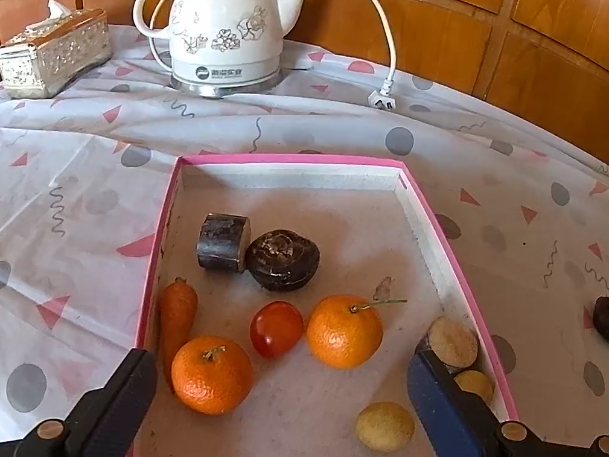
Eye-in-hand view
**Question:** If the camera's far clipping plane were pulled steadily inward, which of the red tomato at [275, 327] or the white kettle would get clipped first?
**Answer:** the white kettle

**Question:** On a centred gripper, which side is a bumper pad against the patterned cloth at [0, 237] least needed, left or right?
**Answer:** right

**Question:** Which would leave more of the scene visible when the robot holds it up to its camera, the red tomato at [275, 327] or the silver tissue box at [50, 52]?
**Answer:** the red tomato

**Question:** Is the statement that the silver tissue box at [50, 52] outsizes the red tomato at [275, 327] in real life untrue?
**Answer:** no

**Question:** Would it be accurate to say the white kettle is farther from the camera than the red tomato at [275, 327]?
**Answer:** yes

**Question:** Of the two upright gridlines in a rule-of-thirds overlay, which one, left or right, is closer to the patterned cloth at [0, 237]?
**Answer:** left

